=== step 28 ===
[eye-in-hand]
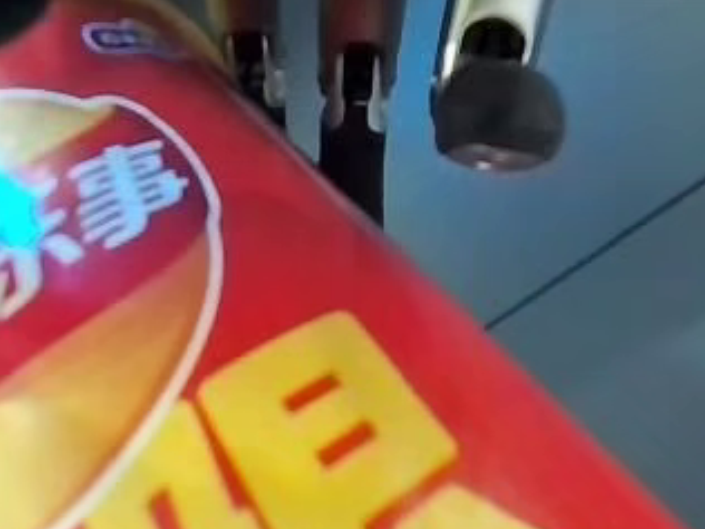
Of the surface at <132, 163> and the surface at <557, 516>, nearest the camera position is the surface at <557, 516>.
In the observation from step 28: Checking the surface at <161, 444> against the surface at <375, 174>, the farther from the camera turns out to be the surface at <375, 174>.
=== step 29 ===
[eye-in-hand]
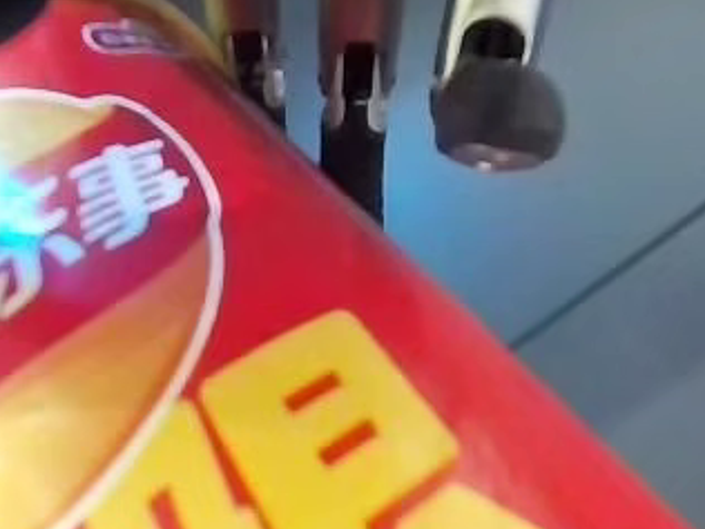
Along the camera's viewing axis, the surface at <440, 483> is 0.067 m out.
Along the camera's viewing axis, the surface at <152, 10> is 0.118 m out.
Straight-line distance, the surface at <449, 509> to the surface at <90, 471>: 0.034 m.
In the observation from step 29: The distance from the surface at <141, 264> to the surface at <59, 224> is 0.013 m.
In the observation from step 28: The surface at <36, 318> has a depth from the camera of 0.077 m.
